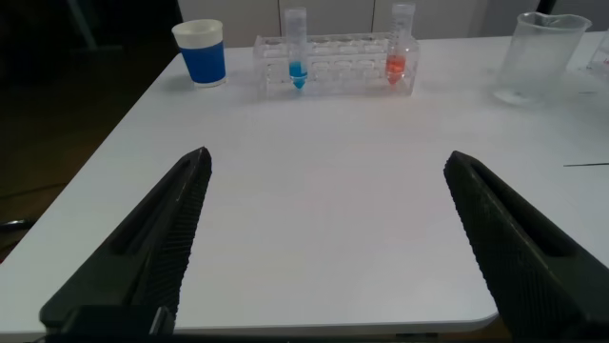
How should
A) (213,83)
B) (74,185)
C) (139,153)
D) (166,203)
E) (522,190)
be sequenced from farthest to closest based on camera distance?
(213,83) → (139,153) → (74,185) → (522,190) → (166,203)

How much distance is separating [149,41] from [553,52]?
3.477 metres

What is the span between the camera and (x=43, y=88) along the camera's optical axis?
2.394 metres

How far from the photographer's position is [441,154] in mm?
356

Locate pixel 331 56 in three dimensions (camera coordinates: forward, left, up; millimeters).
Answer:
(447, -47, 166)

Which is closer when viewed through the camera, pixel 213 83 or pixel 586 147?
pixel 586 147

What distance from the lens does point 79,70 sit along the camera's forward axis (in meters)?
2.627

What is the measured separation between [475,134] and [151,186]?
39.0cm

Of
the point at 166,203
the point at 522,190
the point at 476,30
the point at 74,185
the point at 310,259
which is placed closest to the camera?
the point at 166,203

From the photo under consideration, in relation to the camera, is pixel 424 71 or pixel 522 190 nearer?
pixel 522 190

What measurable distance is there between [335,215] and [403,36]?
29.3cm

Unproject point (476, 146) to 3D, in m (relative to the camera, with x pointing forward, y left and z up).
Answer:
(0.365, -0.211, 0.029)

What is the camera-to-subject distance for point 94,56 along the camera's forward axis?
112.07 inches

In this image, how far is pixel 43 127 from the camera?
195.6cm

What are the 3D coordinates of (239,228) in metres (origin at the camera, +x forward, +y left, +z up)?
(0.285, 0.055, -0.053)

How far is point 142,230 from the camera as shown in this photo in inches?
3.18

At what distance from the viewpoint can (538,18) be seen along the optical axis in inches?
16.21

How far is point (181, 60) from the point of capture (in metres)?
0.614

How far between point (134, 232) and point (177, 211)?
0.47 inches

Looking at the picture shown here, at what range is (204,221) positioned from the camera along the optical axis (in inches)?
11.56

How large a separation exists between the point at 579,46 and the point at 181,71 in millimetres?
764

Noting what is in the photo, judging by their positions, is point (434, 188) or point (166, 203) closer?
point (166, 203)

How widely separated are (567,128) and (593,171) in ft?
0.294
